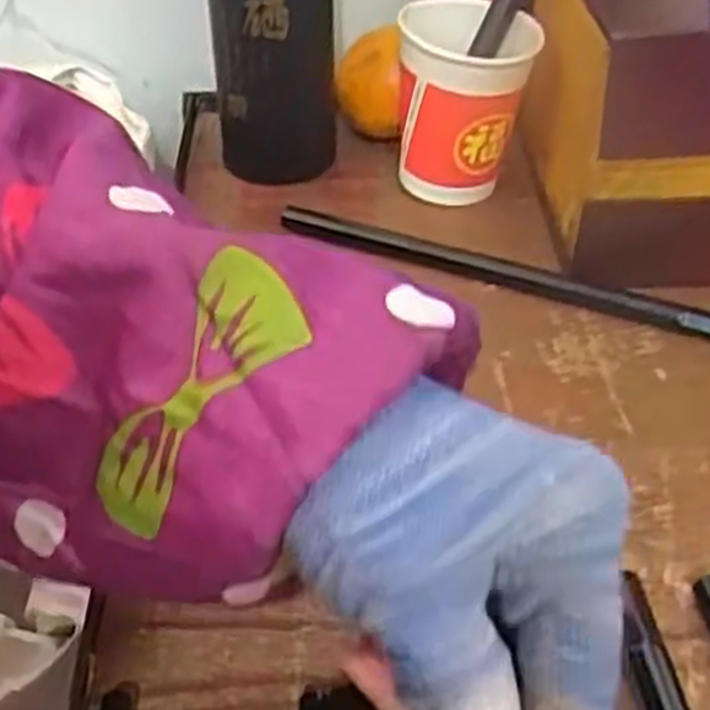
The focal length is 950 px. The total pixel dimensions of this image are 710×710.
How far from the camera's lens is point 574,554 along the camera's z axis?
0.203 metres

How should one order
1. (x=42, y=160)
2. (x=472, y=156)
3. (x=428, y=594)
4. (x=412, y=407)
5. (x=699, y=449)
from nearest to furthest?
(x=428, y=594), (x=412, y=407), (x=42, y=160), (x=699, y=449), (x=472, y=156)

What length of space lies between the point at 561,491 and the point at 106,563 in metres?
0.113

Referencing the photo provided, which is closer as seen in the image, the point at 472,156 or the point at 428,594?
the point at 428,594

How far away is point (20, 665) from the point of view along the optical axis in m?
0.387

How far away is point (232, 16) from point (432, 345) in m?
0.341

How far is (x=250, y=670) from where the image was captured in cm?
30.4

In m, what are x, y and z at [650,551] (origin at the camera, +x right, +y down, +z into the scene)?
(0.106, 0.071, 0.344)

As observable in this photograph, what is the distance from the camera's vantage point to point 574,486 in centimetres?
20.6

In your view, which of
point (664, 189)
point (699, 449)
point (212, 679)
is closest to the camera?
point (212, 679)

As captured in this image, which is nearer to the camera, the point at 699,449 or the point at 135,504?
the point at 135,504

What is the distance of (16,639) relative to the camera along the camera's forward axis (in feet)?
1.279

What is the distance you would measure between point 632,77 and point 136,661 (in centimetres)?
29.1

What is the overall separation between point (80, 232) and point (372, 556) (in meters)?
0.104

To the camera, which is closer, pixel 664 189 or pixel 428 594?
pixel 428 594

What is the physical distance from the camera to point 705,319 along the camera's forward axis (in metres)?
0.428

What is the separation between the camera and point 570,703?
7.86 inches

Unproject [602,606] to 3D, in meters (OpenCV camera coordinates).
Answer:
(0.052, 0.053, 0.202)

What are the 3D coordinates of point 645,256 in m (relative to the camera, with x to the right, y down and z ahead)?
(0.140, -0.047, 0.467)

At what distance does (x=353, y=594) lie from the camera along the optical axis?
0.630 feet

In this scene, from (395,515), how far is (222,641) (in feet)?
0.468

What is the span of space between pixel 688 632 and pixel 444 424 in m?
0.161

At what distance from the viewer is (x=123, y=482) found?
0.220 meters
